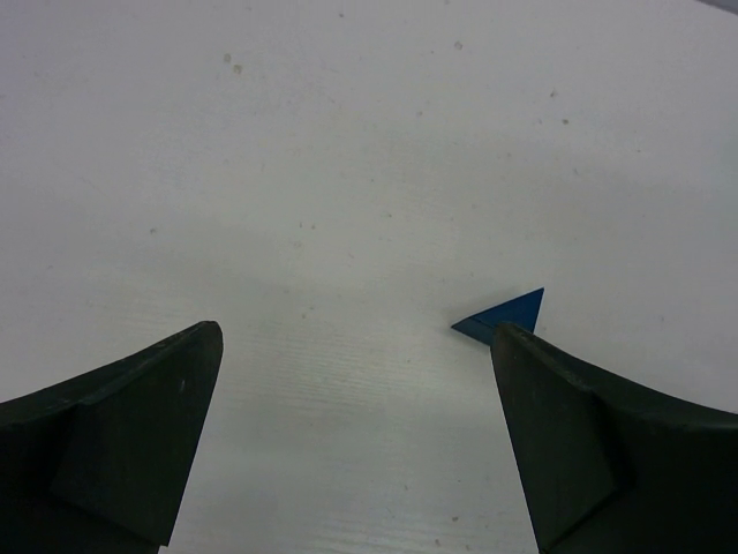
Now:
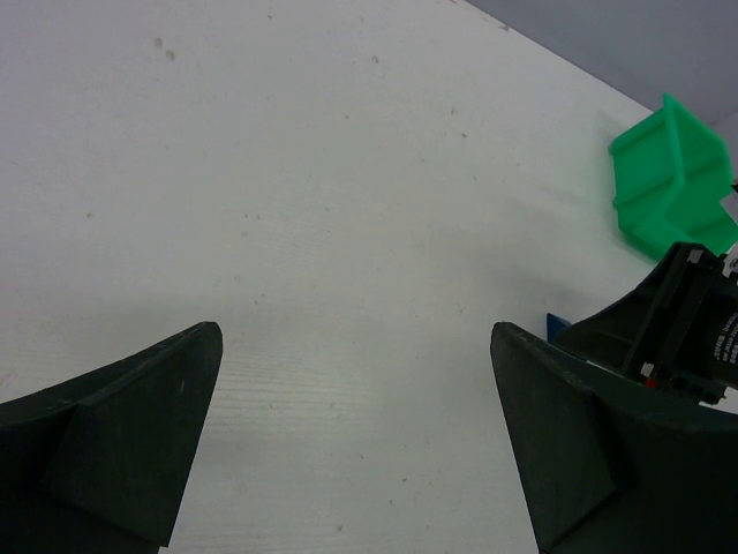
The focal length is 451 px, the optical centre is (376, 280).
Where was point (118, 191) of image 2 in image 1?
[179, 206]
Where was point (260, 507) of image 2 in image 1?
[290, 527]
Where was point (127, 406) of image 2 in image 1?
on the gripper
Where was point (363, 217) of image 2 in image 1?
[430, 222]
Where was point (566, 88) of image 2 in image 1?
[721, 46]
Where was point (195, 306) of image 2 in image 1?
[242, 318]
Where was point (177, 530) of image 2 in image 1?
[207, 539]
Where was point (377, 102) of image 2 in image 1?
[457, 92]
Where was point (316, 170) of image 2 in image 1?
[380, 173]
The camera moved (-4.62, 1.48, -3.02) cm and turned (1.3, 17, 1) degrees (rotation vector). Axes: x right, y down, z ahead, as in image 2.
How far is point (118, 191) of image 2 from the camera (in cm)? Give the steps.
Same point in image 1: (179, 206)
Lens distortion: small
With the camera's turn undone = (179, 206) rotated by (-1.3, -17, -1) degrees = (-11, 208)
Disparity in x = -11 - 118 = -129 px
Pixels from centre = -11 - 376 = -387 px
Depth = (focal length × move right - pixels from centre × move ahead) / disparity = (451 × (-4.62) - (-387) × (-3.02)) / (-129) = (-2083.62 - 1168.74) / (-129) = -3252.36 / (-129) = 25.2 cm
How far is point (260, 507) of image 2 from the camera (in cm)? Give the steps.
Same point in image 1: (290, 527)
Lens distortion: small
With the camera's turn undone = (290, 527) rotated by (-1.3, -17, -1) degrees = (141, 572)
Disparity in x = 141 - 260 = -119 px
Pixels from centre = 141 - 376 = -235 px
Depth = (focal length × move right - pixels from centre × move ahead) / disparity = (451 × (-4.62) - (-235) × (-3.02)) / (-119) = (-2083.62 - 709.7) / (-119) = -2793.32 / (-119) = 23.5 cm
